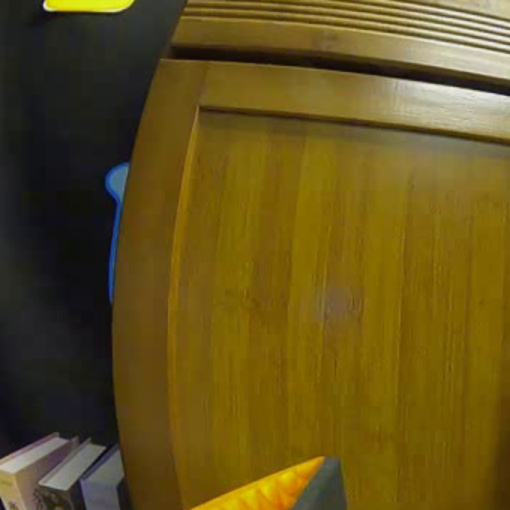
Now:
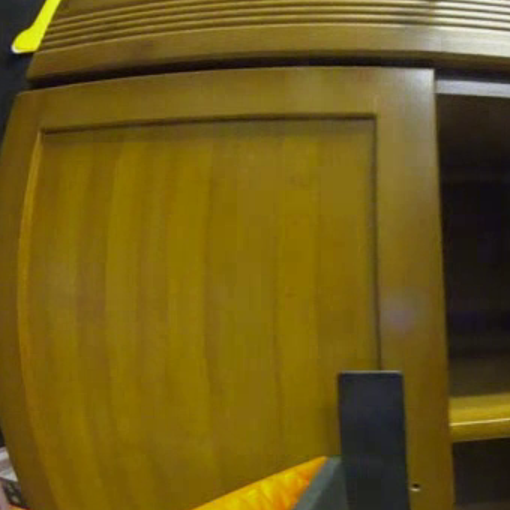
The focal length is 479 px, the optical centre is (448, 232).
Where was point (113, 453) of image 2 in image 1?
[270, 463]
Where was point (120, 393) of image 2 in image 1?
[292, 400]
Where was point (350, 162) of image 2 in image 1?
out of view
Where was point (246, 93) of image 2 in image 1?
[445, 110]
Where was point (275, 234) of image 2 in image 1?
[471, 246]
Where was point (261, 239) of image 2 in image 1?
[459, 250]
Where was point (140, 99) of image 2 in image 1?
[330, 95]
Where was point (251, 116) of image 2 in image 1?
[450, 132]
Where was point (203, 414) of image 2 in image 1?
[385, 416]
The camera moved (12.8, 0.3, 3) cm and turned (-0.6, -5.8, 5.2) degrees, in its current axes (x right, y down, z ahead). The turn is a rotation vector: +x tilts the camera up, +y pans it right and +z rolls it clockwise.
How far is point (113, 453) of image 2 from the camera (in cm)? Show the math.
Same point in image 1: (270, 463)
Lens distortion: too large to triangulate
Estimated depth: about 19.1 cm
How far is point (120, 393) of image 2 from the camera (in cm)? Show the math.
Same point in image 1: (292, 400)
Lens distortion: too large to triangulate
Estimated depth: about 20.0 cm
